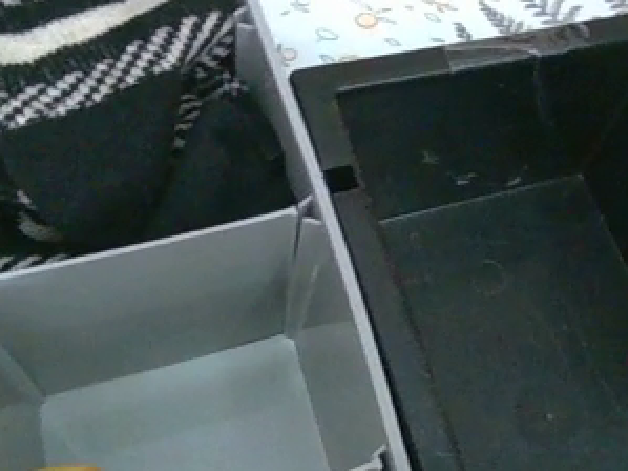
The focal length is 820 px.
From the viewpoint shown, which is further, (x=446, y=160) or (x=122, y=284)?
(x=446, y=160)

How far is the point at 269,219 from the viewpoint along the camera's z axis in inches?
7.40

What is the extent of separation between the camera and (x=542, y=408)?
249mm

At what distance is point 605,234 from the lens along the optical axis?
0.912 ft

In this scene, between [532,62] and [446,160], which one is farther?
[446,160]

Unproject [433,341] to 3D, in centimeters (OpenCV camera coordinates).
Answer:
(3.8, 3.3, 25.8)

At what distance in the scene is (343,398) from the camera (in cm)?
20.3

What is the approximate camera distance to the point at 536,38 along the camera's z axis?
219mm

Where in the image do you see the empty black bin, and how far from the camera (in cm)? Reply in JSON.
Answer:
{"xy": [584, 324], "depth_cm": 26.2}

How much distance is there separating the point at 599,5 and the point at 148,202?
0.757 feet

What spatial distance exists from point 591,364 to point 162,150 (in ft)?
0.493

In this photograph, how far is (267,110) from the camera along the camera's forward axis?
0.217 metres

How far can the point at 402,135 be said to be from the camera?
23.4 cm

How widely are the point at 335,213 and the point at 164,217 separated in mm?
40

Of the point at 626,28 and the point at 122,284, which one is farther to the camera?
the point at 626,28

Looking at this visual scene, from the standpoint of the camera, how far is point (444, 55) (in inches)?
8.47

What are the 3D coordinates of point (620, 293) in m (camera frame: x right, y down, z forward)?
(0.104, 0.020, 0.268)
